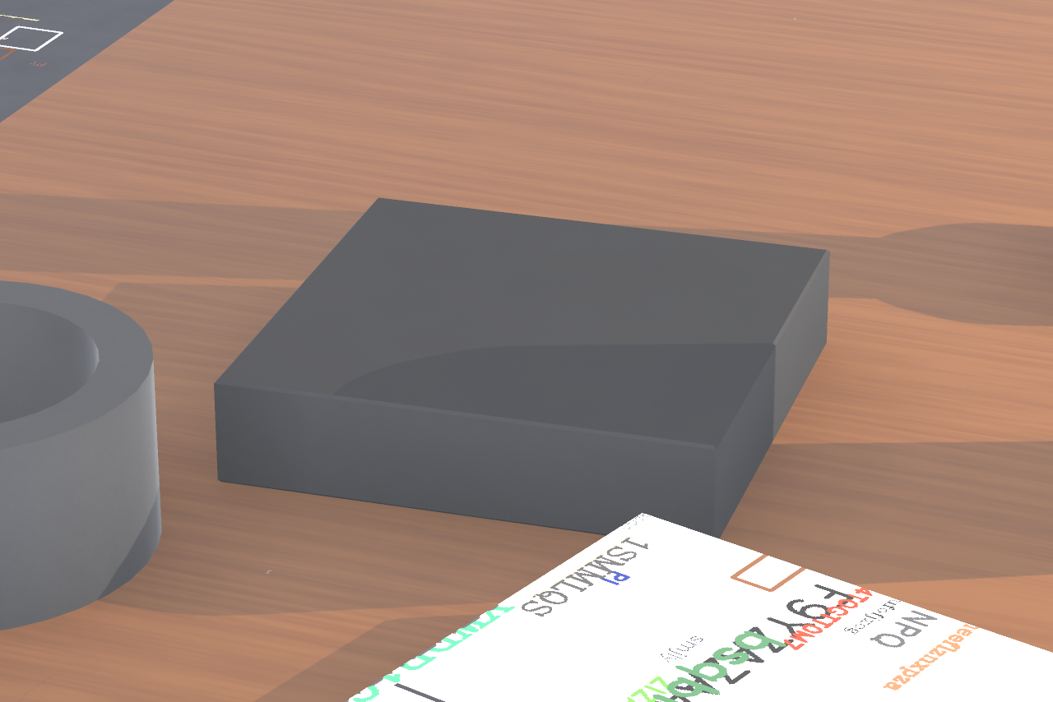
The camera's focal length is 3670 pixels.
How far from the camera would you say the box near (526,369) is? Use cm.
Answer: 94.4 cm
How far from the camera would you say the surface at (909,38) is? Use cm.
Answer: 125.3 cm
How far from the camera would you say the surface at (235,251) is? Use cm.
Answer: 108.8 cm
